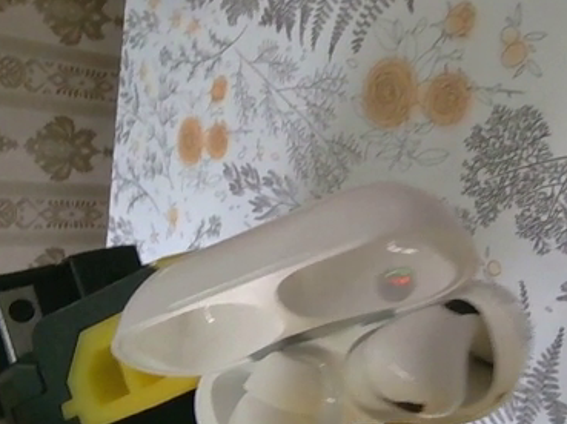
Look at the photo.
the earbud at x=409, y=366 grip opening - 19 millimeters
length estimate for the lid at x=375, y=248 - 55 millimeters
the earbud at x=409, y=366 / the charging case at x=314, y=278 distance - 18 millimeters
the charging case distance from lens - 85 millimeters
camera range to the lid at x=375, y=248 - 81 millimeters
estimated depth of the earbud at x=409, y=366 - 85 millimeters
